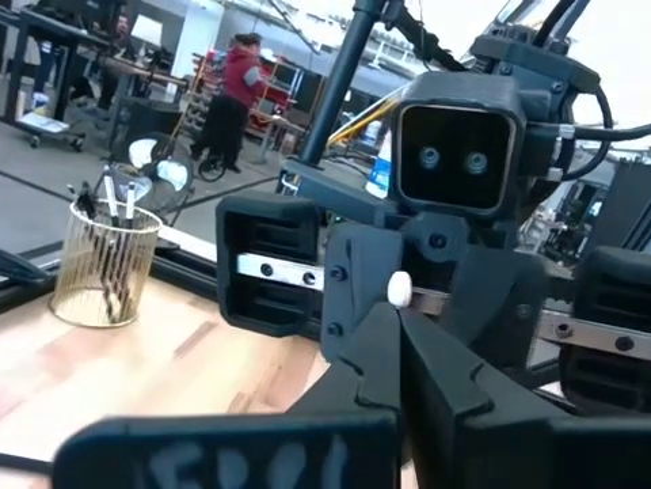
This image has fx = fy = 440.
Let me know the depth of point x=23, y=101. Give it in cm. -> About 366.4 cm.
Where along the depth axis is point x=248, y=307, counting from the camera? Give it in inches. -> About 8.1 in.
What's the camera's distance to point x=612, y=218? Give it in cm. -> About 349.6 cm.
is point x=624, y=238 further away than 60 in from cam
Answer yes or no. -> Yes.
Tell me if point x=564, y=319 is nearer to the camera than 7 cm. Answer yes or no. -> No.
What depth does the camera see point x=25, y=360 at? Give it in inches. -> About 14.2 in.
